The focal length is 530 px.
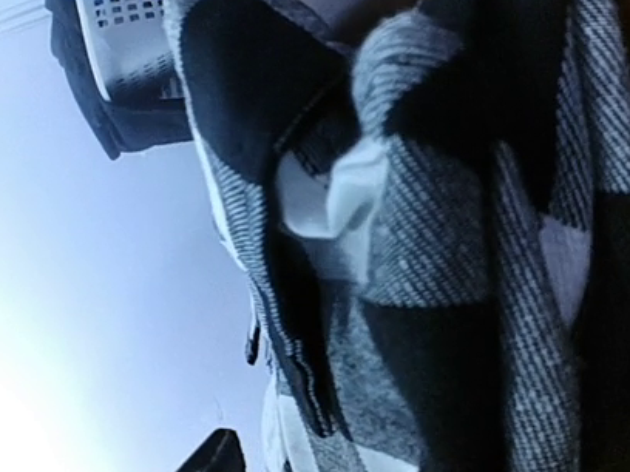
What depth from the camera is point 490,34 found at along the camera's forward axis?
0.202ft

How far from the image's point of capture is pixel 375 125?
0.061 metres

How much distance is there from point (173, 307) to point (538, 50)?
29.47 inches

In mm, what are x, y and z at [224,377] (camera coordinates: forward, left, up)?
(776, 139, -216)

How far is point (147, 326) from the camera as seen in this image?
748mm

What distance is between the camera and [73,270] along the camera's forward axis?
0.722 metres

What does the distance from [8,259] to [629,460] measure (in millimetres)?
805

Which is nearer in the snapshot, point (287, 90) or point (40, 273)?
point (287, 90)

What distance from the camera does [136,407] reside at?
74.6cm

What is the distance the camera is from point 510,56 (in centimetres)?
6.0

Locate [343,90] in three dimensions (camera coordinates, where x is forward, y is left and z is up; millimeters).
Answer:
(81, -4, 23)

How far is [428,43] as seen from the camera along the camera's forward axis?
0.194 feet

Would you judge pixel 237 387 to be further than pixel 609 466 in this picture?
Yes

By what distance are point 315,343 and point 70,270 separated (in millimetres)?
719

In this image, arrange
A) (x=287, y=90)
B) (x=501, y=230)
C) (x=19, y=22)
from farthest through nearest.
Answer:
(x=19, y=22) → (x=287, y=90) → (x=501, y=230)

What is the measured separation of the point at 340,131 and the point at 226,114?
0.066 ft

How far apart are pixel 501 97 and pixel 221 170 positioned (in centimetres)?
5.0

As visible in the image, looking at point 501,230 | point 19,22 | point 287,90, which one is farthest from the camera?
point 19,22

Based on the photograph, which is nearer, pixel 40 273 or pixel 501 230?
pixel 501 230

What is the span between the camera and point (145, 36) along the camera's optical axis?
15.86 inches

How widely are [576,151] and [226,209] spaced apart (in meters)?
0.059

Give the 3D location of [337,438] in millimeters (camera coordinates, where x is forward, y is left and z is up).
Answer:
(115, -4, -47)

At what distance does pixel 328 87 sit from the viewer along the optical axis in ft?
0.263
